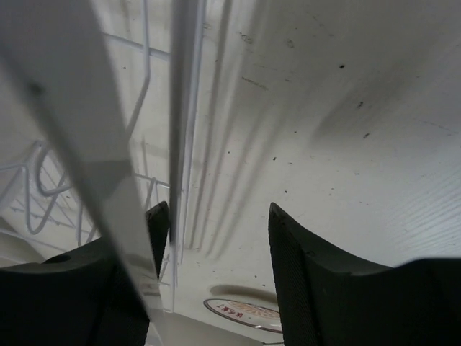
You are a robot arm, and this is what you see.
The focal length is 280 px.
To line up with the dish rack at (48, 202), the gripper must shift left.
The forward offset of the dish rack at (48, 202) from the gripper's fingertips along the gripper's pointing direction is 128 millimetres.
